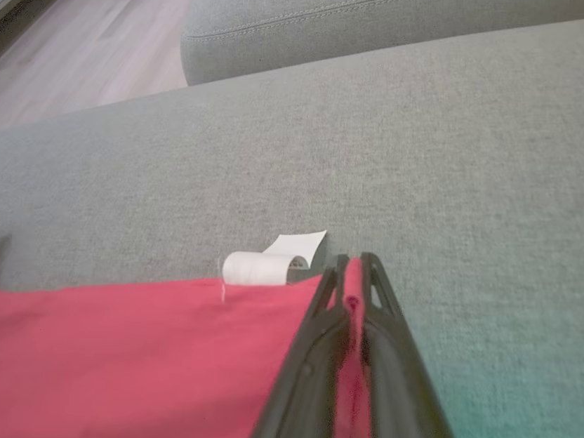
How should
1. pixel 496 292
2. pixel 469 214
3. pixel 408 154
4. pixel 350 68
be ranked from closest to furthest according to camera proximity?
1. pixel 496 292
2. pixel 469 214
3. pixel 408 154
4. pixel 350 68

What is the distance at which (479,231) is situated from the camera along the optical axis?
0.482 ft

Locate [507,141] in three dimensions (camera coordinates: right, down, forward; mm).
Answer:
(114, -42, 171)

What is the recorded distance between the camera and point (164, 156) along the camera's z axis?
27.0 cm

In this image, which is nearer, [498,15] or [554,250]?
[554,250]

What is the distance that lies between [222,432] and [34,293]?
0.145 m

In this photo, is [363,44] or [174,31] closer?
[363,44]

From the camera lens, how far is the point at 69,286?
0.218 meters

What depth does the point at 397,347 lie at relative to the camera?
0.066 m

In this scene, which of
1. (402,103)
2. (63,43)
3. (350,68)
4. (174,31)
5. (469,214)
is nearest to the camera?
(469,214)

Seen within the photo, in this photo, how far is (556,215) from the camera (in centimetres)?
13.8

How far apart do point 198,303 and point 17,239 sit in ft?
0.610

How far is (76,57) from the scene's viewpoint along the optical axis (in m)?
1.609

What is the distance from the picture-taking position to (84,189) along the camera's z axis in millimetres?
279

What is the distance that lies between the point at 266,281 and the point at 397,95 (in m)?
0.154

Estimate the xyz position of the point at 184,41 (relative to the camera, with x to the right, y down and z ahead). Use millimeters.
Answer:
(-146, -245, 518)

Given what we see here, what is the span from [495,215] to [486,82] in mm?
105

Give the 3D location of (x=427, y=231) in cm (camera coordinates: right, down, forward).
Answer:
(6.4, 0.6, 15.6)

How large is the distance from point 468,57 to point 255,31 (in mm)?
307

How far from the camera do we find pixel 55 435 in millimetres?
148

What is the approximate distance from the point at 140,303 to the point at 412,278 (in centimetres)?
12.9

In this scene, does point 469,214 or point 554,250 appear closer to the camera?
point 554,250

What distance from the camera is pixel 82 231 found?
0.246 metres
